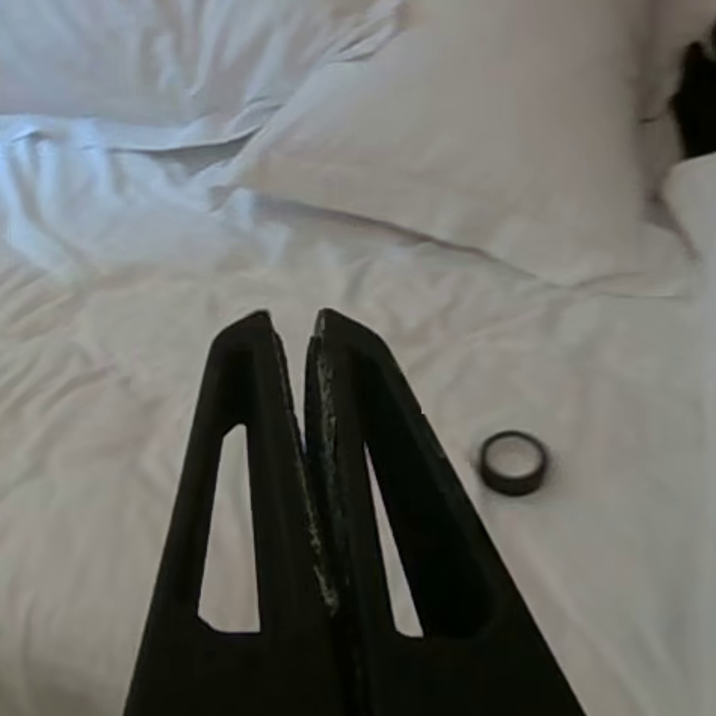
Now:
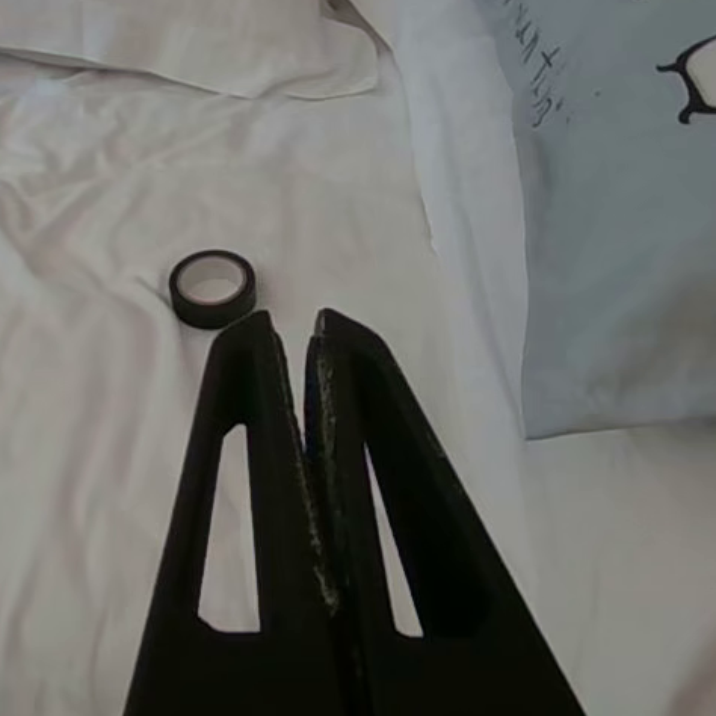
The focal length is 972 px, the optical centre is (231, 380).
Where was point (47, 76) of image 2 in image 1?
[398, 241]
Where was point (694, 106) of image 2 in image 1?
out of view
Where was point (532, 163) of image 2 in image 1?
out of view
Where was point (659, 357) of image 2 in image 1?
out of view
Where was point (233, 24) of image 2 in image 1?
[561, 224]
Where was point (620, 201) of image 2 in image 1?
out of view
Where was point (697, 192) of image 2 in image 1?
out of view
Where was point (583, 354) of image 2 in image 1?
out of view
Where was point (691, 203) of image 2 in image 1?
out of view
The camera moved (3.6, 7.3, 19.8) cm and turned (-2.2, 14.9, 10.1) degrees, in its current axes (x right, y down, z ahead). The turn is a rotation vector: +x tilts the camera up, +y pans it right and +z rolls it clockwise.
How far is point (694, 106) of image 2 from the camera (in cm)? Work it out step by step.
In image 1: out of view, so can't triangulate
Estimated depth: about 39.5 cm
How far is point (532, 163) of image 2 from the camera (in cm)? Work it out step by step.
In image 1: out of view, so can't triangulate
Estimated depth: about 46.2 cm
